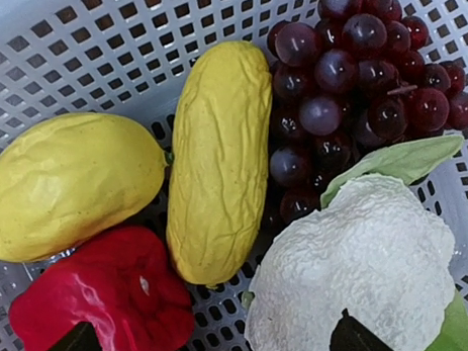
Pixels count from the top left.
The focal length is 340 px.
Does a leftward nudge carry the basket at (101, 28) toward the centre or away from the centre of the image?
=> away from the centre
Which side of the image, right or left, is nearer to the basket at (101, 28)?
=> left
